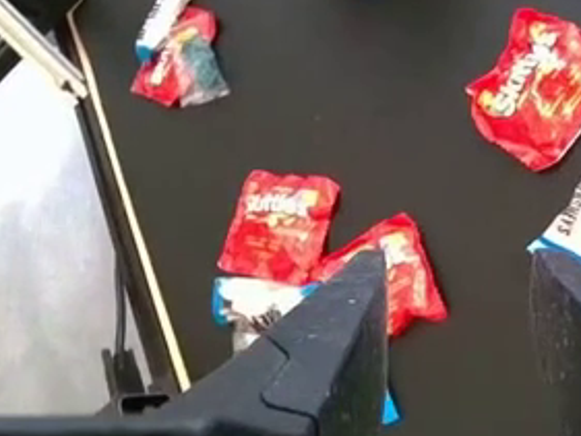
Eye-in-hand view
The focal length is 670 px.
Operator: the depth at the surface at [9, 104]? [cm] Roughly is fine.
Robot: 237 cm
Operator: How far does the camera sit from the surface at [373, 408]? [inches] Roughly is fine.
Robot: 4 in
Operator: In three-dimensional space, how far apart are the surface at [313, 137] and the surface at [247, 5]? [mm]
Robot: 142 mm
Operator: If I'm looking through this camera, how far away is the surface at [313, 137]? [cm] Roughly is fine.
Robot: 47 cm
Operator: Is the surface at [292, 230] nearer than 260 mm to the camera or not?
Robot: no
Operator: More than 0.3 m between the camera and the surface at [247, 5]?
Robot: yes
